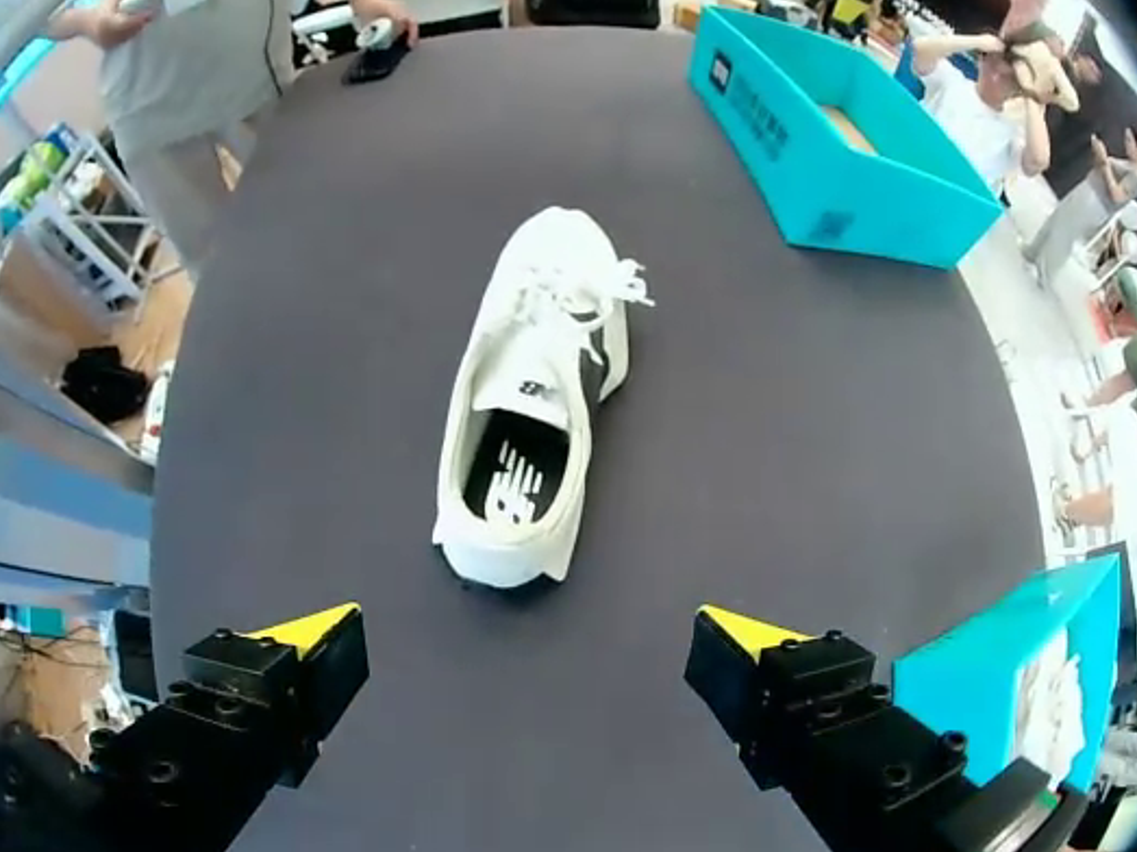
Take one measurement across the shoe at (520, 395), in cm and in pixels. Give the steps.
Actual size: about 7.5 cm
Edges: (458, 376), (589, 416)
Size in the image = sqrt((589 - 458)^2 + (416 - 376)^2) = 137 px
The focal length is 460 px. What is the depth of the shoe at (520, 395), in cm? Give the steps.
Distance = focal length * actual size / size in the image = 460 * 7.5 / 137 = 25.2 cm
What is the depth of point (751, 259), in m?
0.38
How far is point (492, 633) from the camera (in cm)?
29.1
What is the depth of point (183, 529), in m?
0.32
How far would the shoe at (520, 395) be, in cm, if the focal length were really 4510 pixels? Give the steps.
Distance = focal length * actual size / size in the image = 4510 * 7.5 / 137 = 246.9 cm
